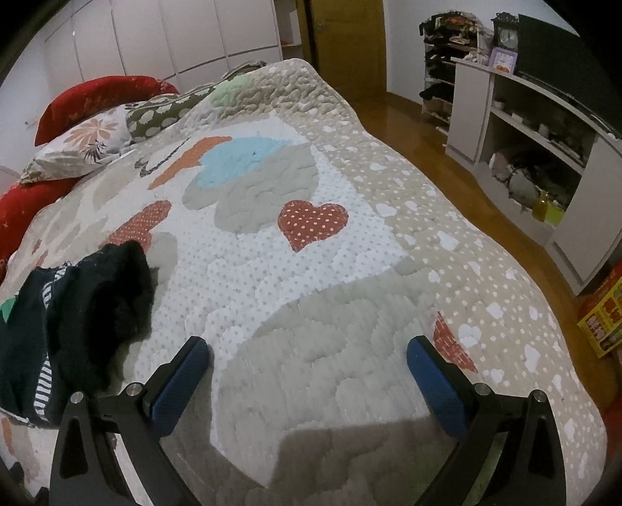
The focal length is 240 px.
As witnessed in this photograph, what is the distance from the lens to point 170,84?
62.0cm

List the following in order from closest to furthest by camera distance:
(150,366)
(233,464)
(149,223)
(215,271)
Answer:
(233,464), (150,366), (215,271), (149,223)

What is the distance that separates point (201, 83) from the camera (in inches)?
51.99

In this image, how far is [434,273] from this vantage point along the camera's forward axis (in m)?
0.122

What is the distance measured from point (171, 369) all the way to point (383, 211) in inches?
5.91

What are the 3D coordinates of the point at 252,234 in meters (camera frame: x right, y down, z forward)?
(-0.034, -0.021, 0.147)

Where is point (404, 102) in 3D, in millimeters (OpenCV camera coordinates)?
(1046, -1774, 1964)

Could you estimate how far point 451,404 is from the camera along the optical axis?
0.060 meters

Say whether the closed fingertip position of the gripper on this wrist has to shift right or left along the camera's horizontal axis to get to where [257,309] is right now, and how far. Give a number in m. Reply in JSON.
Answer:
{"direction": "left", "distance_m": 0.026}

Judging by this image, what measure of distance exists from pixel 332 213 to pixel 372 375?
0.101m

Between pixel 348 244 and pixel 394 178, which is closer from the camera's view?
pixel 348 244

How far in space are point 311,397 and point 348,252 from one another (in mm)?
79

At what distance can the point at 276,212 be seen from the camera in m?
0.155

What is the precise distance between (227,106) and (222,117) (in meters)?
0.022

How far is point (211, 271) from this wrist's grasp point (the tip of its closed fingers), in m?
0.067

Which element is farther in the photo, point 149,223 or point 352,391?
point 149,223

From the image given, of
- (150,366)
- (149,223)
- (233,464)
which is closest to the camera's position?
(233,464)

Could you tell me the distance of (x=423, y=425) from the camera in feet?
0.242

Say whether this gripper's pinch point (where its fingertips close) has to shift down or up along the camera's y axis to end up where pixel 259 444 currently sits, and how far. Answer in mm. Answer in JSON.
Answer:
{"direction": "down", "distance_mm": 35}

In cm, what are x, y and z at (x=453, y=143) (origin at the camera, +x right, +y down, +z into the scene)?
(89.8, -76.2, 111.5)

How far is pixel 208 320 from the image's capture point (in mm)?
114

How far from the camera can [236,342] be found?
10.6 centimetres

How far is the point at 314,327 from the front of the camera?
0.351ft

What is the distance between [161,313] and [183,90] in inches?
81.34

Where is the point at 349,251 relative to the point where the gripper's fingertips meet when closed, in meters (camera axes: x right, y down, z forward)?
(0.023, -0.046, 0.003)

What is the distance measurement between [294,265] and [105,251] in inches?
5.04

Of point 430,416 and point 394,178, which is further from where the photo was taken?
point 394,178
